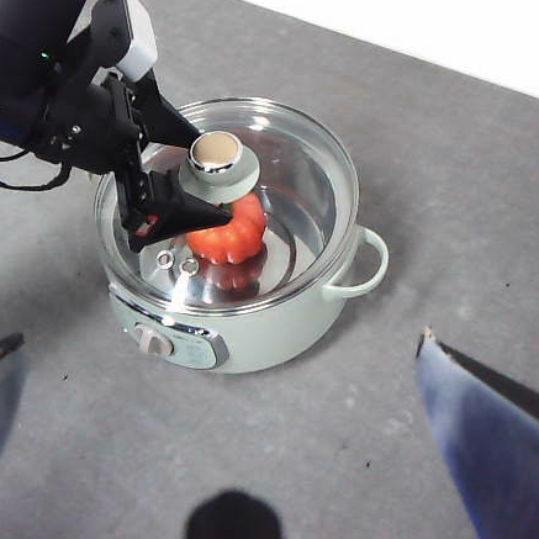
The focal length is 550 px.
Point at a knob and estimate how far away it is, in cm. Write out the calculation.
Position in the image: (153, 342)
Opposite edges: (134, 330), (168, 354)
Apparent size = √((168 - 134)² + (354 - 330)²) = 42 px
Actual size ≈ 3.6 cm
Distance = focal length · actual size / apparent size = 550 · 3.6 / 42 = 47.1 cm
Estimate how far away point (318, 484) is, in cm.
48.2
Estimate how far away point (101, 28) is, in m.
0.332
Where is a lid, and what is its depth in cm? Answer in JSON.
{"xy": [306, 188], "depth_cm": 56.6}
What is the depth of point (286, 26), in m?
0.863
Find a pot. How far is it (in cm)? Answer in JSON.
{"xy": [243, 317], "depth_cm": 43.7}
